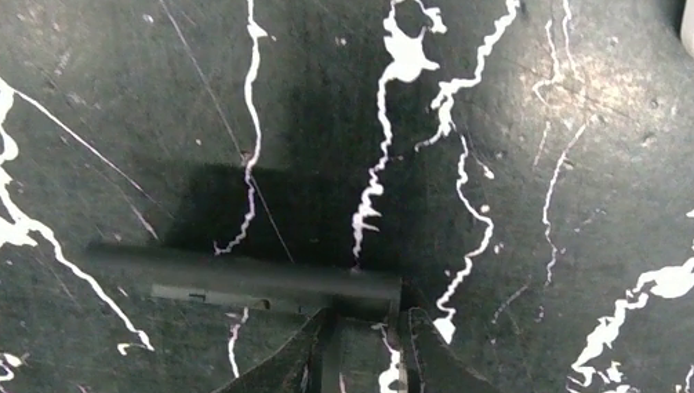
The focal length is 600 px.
- Point <389, 242> — depth?
1) 2.1 cm
2) 7.4 cm
3) 3.9 cm
4) 13.8 cm
- 4
- Give the depth of point <418, 173> relative to the camera.
1) 12.8 cm
2) 8.0 cm
- 1
- For point <455, 113> and point <203, 320>, whose distance to the camera is larger?
1) point <455, 113>
2) point <203, 320>
- 2
- What is the depth value of point <491, 281>?
1) 14.0 cm
2) 22.7 cm
- 1
- At what distance from the camera does point <570, 174> appear?
1) 23.1 cm
2) 12.4 cm
- 2
- Where along the depth axis is point <272, 326>, counting from the camera?
1) 5.0 cm
2) 10.6 cm
3) 15.6 cm
4) 7.3 cm
- 3
